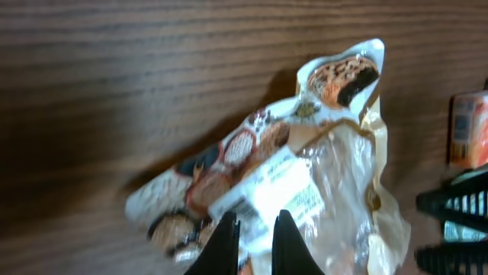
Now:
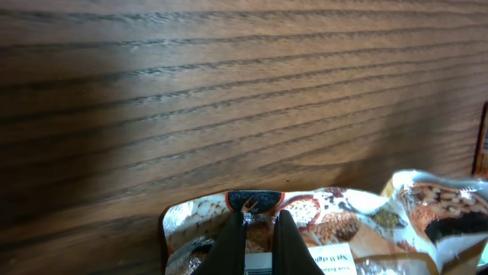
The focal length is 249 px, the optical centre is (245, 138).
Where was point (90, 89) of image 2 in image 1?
[111, 86]
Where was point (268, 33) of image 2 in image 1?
[232, 46]
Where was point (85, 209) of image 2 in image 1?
[108, 163]
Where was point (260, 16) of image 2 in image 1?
[224, 35]
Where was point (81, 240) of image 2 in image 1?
[105, 183]
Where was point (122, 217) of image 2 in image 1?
[131, 171]
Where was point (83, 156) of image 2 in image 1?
[107, 128]
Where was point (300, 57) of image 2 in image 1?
[258, 62]
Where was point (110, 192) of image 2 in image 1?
[124, 153]
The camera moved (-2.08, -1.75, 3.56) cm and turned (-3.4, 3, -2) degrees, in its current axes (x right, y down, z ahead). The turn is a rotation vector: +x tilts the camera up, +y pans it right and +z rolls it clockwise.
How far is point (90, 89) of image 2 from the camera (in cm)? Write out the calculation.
Same point in image 1: (111, 86)
Lens distortion: small
Corrected for the turn = (111, 86) rotated by (3.4, -3, 2) degrees = (94, 63)
Parallax in y = 63 - 89 = -26 px
Pixels from centre = 63 - 138 = -75 px
Depth = (focal length * move down - pixels from centre * move ahead) / parallax = (249 * (-1.75) - (-75) * 3.56) / (-26) = (-435.75 - (-267)) / (-26) = -168.75 / (-26) = 6.5 cm
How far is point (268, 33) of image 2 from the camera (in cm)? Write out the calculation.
Same point in image 1: (232, 46)
Lens distortion: small
Corrected for the turn = (232, 46) rotated by (3.4, -3, 2) degrees = (222, 28)
Parallax in x = 222 - 268 = -46 px
Pixels from centre = 222 - 245 = -23 px
Depth = (focal length * move right - pixels from centre * move ahead) / parallax = (249 * (-2.08) - (-23) * 3.56) / (-46) = (-517.92 - (-81.88)) / (-46) = -436.04 / (-46) = 9.5 cm
